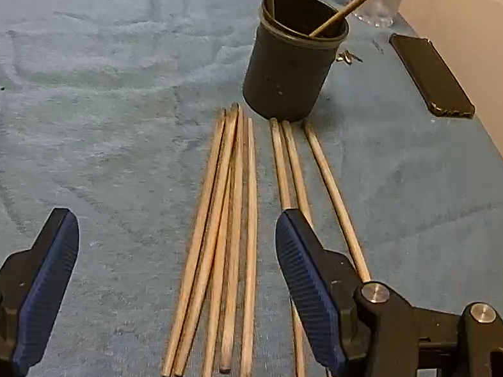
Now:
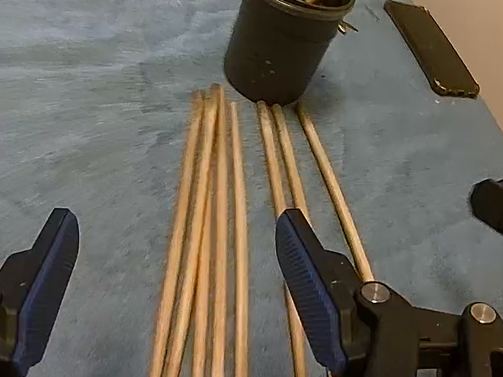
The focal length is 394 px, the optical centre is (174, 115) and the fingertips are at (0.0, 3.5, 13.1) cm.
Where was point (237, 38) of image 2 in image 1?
[253, 67]
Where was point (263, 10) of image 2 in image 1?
[273, 43]
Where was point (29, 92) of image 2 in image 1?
[81, 107]
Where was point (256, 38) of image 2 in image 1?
[268, 66]
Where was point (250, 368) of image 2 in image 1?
[256, 323]
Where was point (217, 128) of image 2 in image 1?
[236, 138]
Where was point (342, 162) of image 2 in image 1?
[340, 169]
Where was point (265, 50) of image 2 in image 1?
[275, 76]
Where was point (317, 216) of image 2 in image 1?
[318, 215]
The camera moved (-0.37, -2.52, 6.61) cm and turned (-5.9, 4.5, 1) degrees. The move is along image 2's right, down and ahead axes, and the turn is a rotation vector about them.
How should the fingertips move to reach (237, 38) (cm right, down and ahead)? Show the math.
Same point in image 1: (253, 67)
Lens distortion: small
Without the rotation = (253, 67) rotated by (5.9, -4.5, -1) degrees = (221, 25)
Disparity in x = 221 - 237 = -16 px
Pixels from centre = 221 - 174 = 47 px
Depth = (focal length * move right - pixels from centre * move ahead) / disparity = (394 * (-0.37) - 47 * 6.61) / (-16) = (-145.78 - 310.67) / (-16) = -456.45 / (-16) = 28.5 cm
Right of the camera ~ 4.7 cm
Down from the camera ~ -5.7 cm
From the fingertips = (right, down, depth) - fingertips = (4.7, -5.7, 28.5) - (0.0, 3.5, 13.1) = (4.7, -9.2, 15.4) cm
Is that point where the fingertips would close? no
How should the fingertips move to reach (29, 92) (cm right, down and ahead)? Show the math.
Same point in image 1: (81, 107)
Lens distortion: too large to triangulate
Depth ~ 28.1 cm
Right of the camera ~ -10.9 cm
Down from the camera ~ -1.8 cm
From the fingertips = (right, down, depth) - fingertips = (-10.9, -1.8, 28.1) - (0.0, 3.5, 13.1) = (-10.9, -5.3, 15.0) cm
Is that point where the fingertips would close? no
